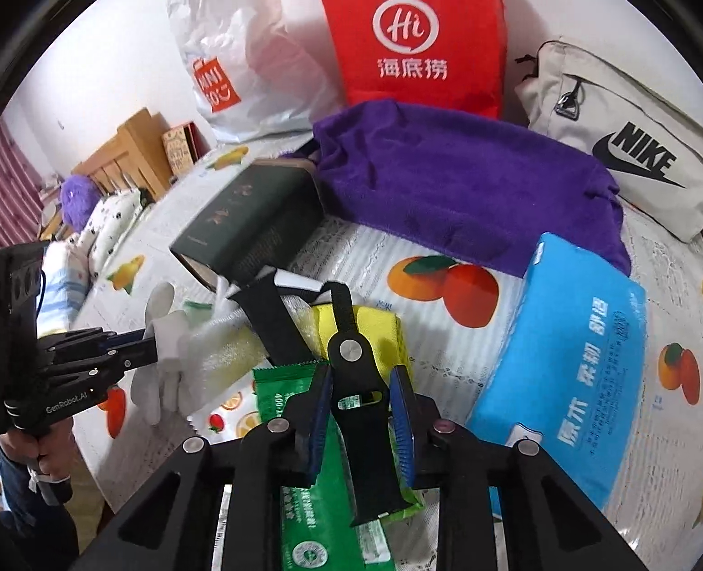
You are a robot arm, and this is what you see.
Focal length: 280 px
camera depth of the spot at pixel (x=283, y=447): 0.069 m
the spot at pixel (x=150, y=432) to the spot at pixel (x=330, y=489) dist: 0.175 m
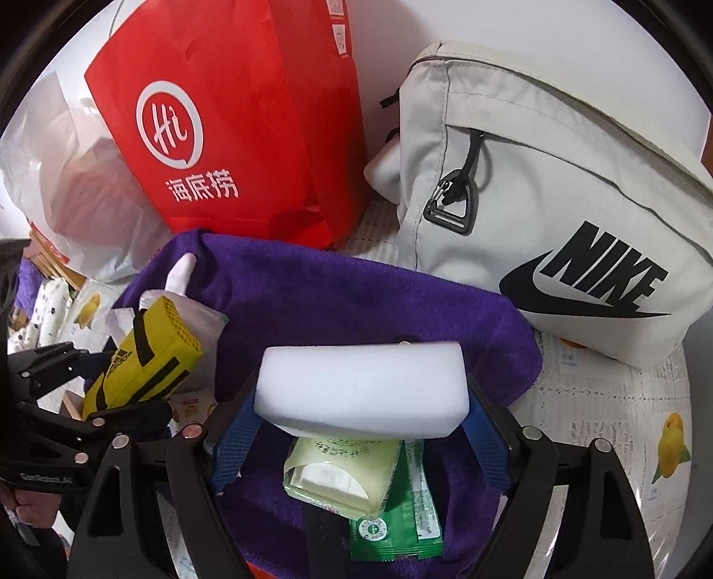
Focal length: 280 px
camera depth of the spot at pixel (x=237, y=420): 0.080 m
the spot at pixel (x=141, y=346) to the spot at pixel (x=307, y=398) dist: 0.111 m
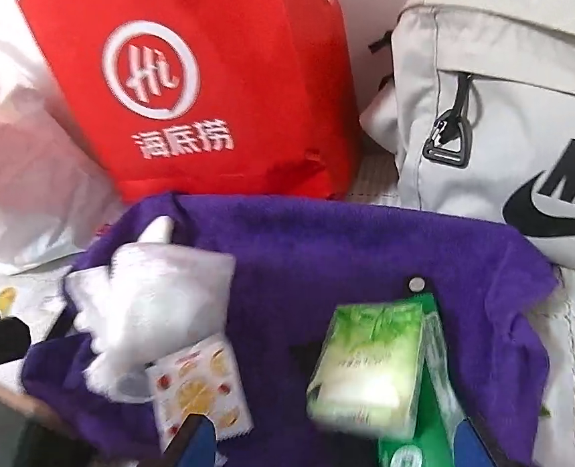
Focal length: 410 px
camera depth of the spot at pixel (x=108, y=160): 0.375 m
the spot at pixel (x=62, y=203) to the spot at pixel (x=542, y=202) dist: 0.422 m
